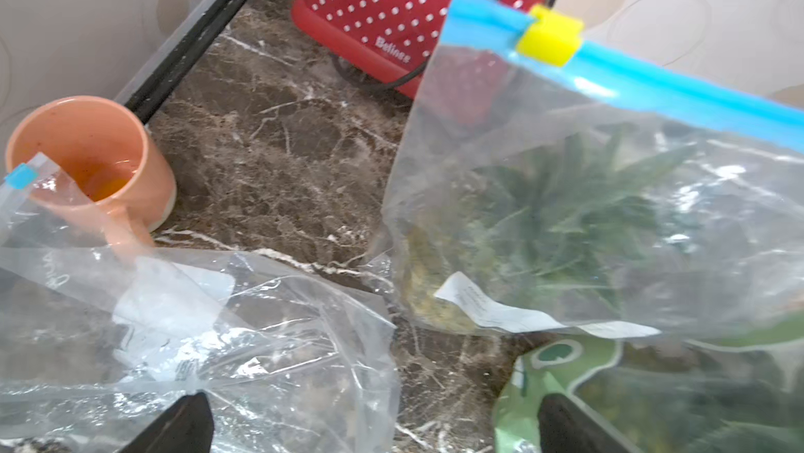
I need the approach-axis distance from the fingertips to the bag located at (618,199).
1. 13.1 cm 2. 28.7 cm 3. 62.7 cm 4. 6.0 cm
4. 6.0 cm
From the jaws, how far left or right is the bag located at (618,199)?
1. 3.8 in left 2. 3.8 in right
2. 3.8 in right
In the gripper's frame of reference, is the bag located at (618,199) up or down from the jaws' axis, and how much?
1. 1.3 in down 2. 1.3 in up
2. 1.3 in up
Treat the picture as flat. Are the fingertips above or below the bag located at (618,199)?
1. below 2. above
1. below
